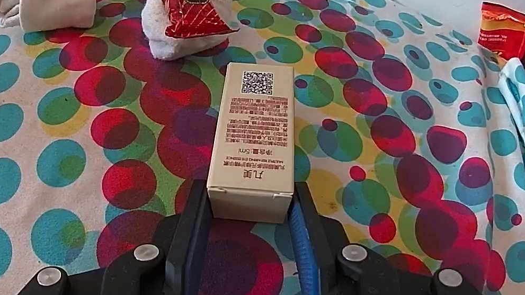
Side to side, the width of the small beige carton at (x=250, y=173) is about 2.8 cm.
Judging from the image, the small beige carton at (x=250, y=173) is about 6.4 cm long.
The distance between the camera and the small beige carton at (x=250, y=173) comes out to 10.8 cm.
